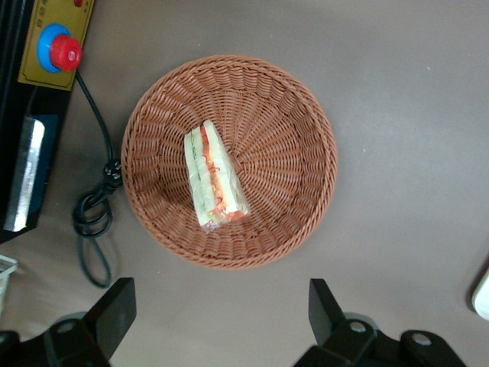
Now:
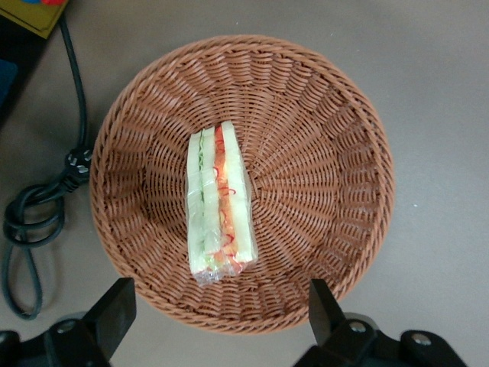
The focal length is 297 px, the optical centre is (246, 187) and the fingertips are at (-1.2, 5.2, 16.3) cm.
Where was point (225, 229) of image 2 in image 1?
[216, 194]
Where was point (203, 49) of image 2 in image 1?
[178, 74]
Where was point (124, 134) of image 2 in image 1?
[139, 145]
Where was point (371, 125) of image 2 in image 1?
[309, 101]
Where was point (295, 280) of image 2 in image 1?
[282, 224]
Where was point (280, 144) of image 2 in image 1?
[249, 127]
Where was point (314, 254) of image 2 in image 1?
[293, 202]
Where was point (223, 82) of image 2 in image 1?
[198, 91]
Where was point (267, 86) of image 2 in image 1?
[231, 87]
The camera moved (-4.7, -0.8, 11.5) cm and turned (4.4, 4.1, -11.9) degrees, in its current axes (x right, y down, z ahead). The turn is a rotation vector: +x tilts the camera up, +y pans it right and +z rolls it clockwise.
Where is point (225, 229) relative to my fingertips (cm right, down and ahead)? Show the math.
In image 1: (216, 194)
Lens distortion: small
Without the rotation = (216, 194) rotated by (-4.4, -4.1, 11.9) degrees = (191, 208)
Parallax in x = 191 - 225 = -34 px
Pixels from centre = 191 - 246 = -55 px
Depth = (focal length * move right - pixels from centre * move ahead) / parallax = (297 * (-4.7) - (-55) * 11.5) / (-34) = (-1395.9 - (-632.5)) / (-34) = -763.4 / (-34) = 22.5 cm
Right of the camera = (x - centre x) * depth / focal length = (225 - 246) * 22.5 / 297 = -1.6 cm
Down from the camera = (y - centre y) * depth / focal length = (229 - 187) * 22.5 / 297 = 3.2 cm
Offset = (right, down, depth) - fingertips = (-1.6, 3.2, 22.5) - (-1.2, 5.2, 16.3) = (-0.4, -2.0, 6.2) cm
Between the fingers? no
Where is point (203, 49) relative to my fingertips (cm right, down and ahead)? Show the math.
In image 1: (178, 74)
Lens distortion: small
Without the rotation = (178, 74) rotated by (-4.4, -4.1, 11.9) degrees = (180, 84)
Parallax in y = 84 - 49 = 35 px
Pixels from centre = 84 - 187 = -103 px
Depth = (focal length * move down - pixels from centre * move ahead) / parallax = (297 * (-0.8) - (-103) * 11.5) / 35 = (-237.6 - (-1184.5)) / 35 = 946.9 / 35 = 27.1 cm
Right of the camera = (x - centre x) * depth / focal length = (203 - 246) * 27.1 / 297 = -3.9 cm
Down from the camera = (y - centre y) * depth / focal length = (49 - 187) * 27.1 / 297 = -12.6 cm
Offset = (right, down, depth) - fingertips = (-3.9, -12.6, 27.1) - (-1.2, 5.2, 16.3) = (-2.7, -17.8, 10.8) cm
Between the fingers? no
